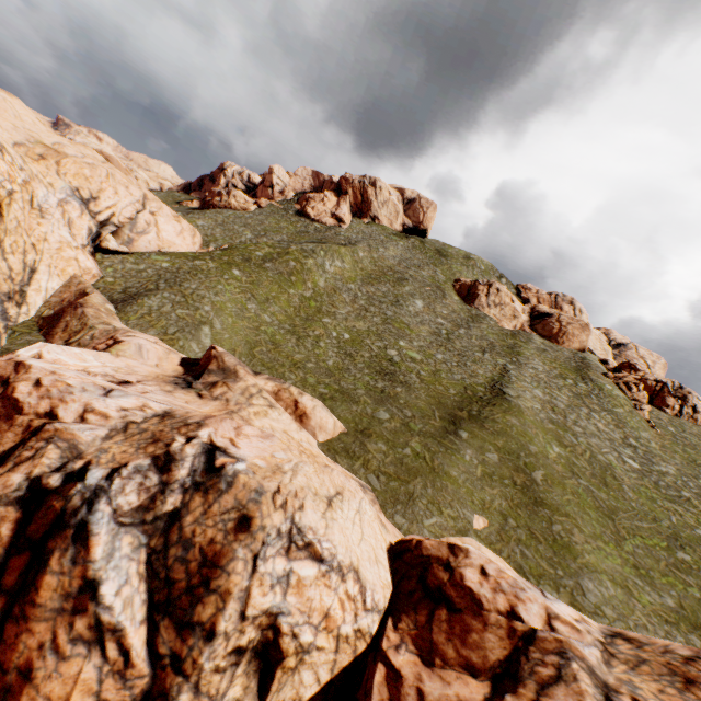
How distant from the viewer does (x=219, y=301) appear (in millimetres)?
33938

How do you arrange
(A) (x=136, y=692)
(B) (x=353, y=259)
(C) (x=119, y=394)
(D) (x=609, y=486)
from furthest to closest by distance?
(B) (x=353, y=259) → (D) (x=609, y=486) → (C) (x=119, y=394) → (A) (x=136, y=692)

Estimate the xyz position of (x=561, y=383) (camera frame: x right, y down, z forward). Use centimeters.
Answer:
(2592, 411, 4309)

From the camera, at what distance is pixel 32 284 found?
84.7 ft

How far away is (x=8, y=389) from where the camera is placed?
1272cm

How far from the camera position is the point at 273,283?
42.5 m

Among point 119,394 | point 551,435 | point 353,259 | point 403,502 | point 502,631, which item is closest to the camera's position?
point 502,631

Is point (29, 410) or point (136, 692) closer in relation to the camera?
point (136, 692)

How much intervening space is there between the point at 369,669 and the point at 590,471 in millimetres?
26358

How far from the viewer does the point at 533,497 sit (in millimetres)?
23297

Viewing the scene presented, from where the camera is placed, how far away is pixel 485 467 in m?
25.0

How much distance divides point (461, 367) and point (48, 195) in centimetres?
4226

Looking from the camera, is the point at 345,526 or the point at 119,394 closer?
the point at 345,526

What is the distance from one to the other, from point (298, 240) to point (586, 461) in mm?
57392

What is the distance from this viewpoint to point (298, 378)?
3086cm

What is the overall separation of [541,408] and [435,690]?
3116 cm

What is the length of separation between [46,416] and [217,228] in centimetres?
5966

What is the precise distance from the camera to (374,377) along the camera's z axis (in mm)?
34438

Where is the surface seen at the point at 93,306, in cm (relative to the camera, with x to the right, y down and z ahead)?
(-1913, -330, 2611)

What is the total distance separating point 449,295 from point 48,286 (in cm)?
5616

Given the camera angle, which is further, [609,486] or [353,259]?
[353,259]

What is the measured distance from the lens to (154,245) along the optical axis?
40750mm

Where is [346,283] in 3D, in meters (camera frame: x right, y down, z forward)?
(-0.57, -10.08, 52.47)
